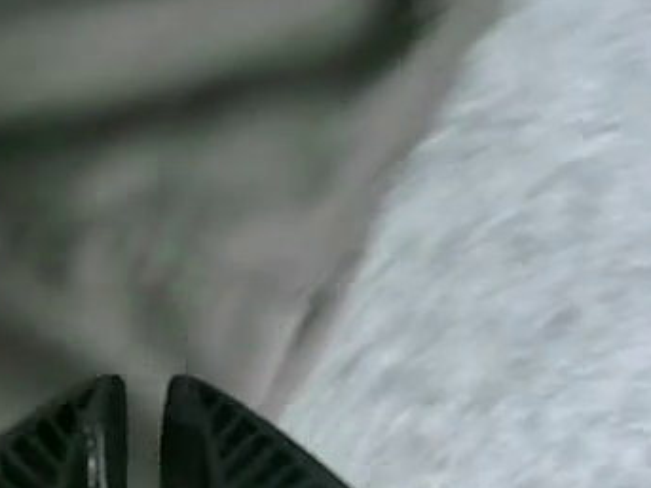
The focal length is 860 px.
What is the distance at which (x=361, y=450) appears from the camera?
19.2 centimetres

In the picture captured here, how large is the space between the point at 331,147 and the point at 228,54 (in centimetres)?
3.0

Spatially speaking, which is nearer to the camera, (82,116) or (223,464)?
(223,464)

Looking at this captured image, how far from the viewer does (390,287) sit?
0.626 feet

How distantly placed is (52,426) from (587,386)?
0.415ft

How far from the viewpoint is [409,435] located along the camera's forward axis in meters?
0.19

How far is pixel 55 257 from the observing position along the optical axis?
0.17m

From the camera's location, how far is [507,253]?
194 mm

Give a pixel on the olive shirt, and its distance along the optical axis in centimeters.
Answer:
(46, 101), 17.8 centimeters

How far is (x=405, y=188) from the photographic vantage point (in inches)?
7.51

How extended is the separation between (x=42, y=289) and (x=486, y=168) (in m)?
0.10

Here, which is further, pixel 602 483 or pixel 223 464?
pixel 602 483

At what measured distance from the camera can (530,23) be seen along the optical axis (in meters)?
0.19

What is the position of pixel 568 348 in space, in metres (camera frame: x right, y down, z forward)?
(0.052, 0.023, 0.197)

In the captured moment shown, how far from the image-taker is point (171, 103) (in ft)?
0.60

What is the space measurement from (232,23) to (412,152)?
0.05m

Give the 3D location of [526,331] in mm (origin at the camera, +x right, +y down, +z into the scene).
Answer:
(43, 19, 196)
